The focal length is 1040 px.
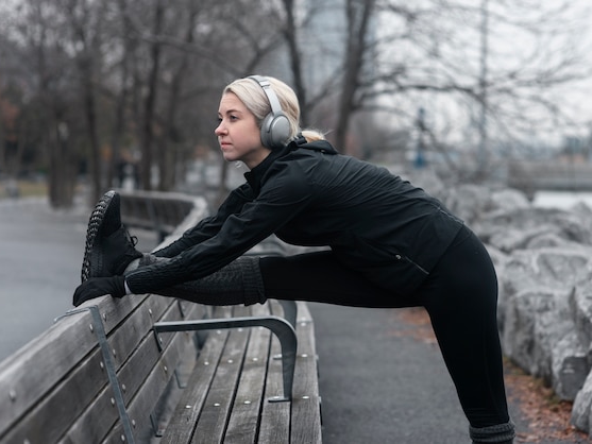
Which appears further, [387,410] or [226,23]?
[226,23]

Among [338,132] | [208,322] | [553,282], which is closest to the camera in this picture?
[208,322]

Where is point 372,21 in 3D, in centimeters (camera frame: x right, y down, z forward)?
(140, -367, 1902)

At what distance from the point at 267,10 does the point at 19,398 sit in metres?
18.9

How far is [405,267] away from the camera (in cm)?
383

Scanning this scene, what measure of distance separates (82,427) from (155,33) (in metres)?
23.5

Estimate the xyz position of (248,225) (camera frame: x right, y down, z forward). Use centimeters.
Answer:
(-17, 1, 375)

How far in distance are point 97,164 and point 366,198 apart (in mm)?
35572

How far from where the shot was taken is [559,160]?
715 inches

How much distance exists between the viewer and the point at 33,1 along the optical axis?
33.4 m

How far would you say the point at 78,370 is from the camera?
322cm

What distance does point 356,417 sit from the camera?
21.2 ft

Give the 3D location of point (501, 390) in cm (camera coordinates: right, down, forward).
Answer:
(81, 67, 410)

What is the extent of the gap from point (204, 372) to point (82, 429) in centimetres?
254

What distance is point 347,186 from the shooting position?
3827 mm

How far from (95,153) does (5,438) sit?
3685 centimetres

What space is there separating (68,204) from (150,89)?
2095 cm

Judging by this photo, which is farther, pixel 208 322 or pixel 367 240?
pixel 208 322

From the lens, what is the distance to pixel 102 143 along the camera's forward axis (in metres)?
68.6

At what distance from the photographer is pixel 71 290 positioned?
13.1 m

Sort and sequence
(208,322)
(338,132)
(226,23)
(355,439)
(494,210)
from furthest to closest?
(226,23) → (338,132) → (494,210) → (355,439) → (208,322)

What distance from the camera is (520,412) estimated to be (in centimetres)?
649

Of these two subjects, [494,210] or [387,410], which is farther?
[494,210]
